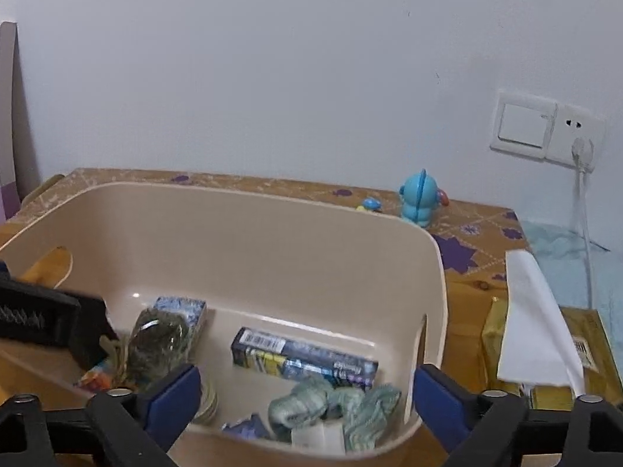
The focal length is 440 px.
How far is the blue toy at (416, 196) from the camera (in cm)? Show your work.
Physical size: about 4.9 cm
Edges: (402, 185), (434, 209)
Size in pixels = sqrt((434 - 402)^2 + (209 - 185)^2) = 40 px
Depth = focal length * physical size / size in pixels = 440 * 4.9 / 40 = 53.9 cm
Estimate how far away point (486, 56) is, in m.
0.50
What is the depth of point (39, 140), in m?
0.67
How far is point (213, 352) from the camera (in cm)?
35.1
